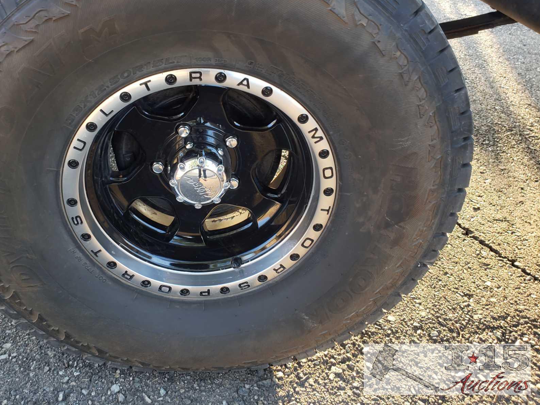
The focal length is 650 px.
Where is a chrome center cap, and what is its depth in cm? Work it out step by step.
Location: (199, 181)
Opposite edges: (169, 180), (227, 181)
Apparent size = √((227 − 169)² + (181 − 180)²) = 58 px
True size ≈ 8.9 cm
Depth = focal length × true size / apparent size = 650 × 8.9 / 58 = 99.7 cm
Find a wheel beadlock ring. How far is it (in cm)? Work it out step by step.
Location: (208, 278)
Opposite edges: (63, 202), (337, 188)
Apparent size = √((337 − 63)² + (202 − 188)²) = 274 px
True size ≈ 41.7 cm
Depth = focal length × true size / apparent size = 650 × 41.7 / 274 = 98.9 cm
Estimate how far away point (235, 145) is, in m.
1.041
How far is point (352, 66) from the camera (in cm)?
89.0
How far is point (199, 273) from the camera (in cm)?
103.2
